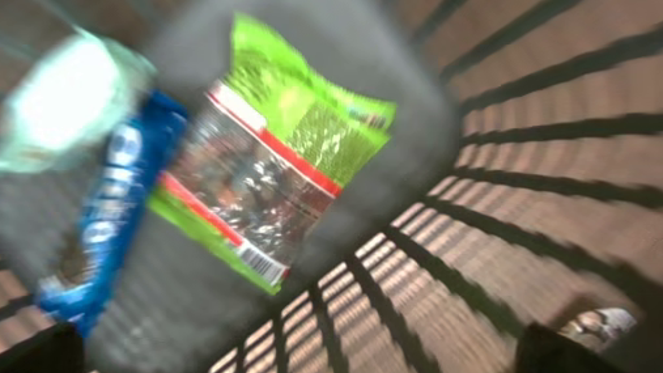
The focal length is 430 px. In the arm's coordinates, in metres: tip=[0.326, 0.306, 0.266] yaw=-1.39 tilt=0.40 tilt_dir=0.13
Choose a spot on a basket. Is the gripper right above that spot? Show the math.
Basket: pixel (581, 131)
Where the gripper would land: (285, 226)
Offset right in the image ≈ 0.143 m
Offset up in the image ≈ 0.059 m
Image right, in the arm's axes = (cos(yaw), sin(yaw)) = (cos(-1.39), sin(-1.39)) = (0.180, -0.984)
Image up, in the arm's axes = (-sin(yaw), cos(yaw)) = (0.984, 0.180)
Move = offset right * image right + offset up * image up = 0.143 * (0.180, -0.984) + 0.059 * (0.984, 0.180) = (0.084, -0.130) m
New position = tip + move = (0.326, 0.306) + (0.084, -0.130) = (0.410, 0.176) m
Distance to move = sqrt(0.084^2 + (-0.130)^2) = 0.155 m
Lined up (within 0.02 m)? 0.155 >= 0.02, so no
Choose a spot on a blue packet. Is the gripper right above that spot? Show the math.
Blue packet: pixel (103, 223)
Where the gripper would land: (285, 226)
Offset right in the image ≈ -0.130 m
Offset up in the image ≈ 0.001 m
Image right, in the arm's axes = (cos(yaw), sin(yaw)) = (cos(-1.39), sin(-1.39)) = (0.180, -0.984)
Image up, in the arm's axes = (-sin(yaw), cos(yaw)) = (0.984, 0.180)
Move = offset right * image right + offset up * image up = -0.130 * (0.180, -0.984) + 0.001 * (0.984, 0.180) = (-0.022, 0.128) m
New position = tip + move = (0.326, 0.306) + (-0.022, 0.128) = (0.304, 0.434) m
Distance to move = sqrt((-0.022)^2 + 0.128^2) = 0.130 m
Lined up (within 0.02 m)? 0.130 >= 0.02, so no
